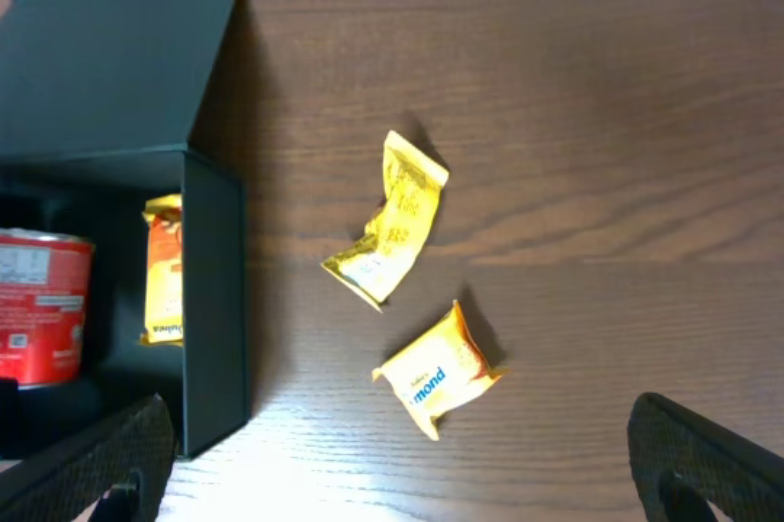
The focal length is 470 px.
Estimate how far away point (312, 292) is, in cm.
34.3
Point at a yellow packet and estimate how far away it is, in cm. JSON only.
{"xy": [373, 263], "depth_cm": 30.4}
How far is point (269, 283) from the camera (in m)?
0.347
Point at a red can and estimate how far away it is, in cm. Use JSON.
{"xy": [28, 266], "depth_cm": 30.1}
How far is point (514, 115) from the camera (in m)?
0.338
